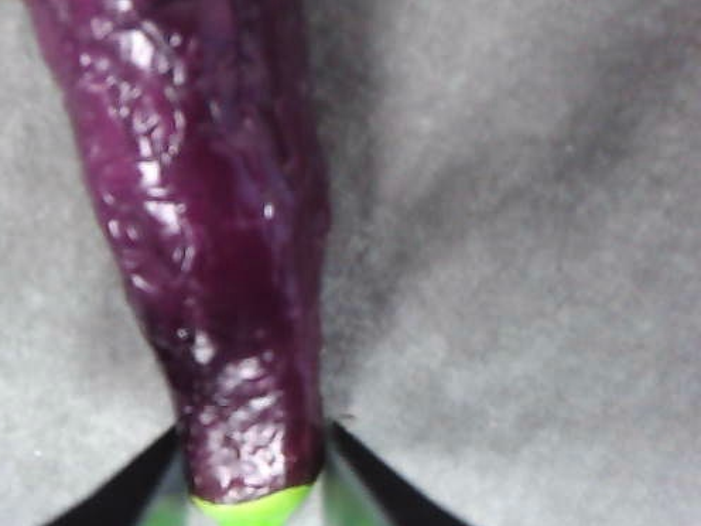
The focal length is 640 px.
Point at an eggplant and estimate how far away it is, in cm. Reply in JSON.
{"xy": [207, 188], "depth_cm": 8.3}
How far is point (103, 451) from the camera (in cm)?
14.3
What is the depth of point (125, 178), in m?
0.08
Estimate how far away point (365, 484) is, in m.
0.11
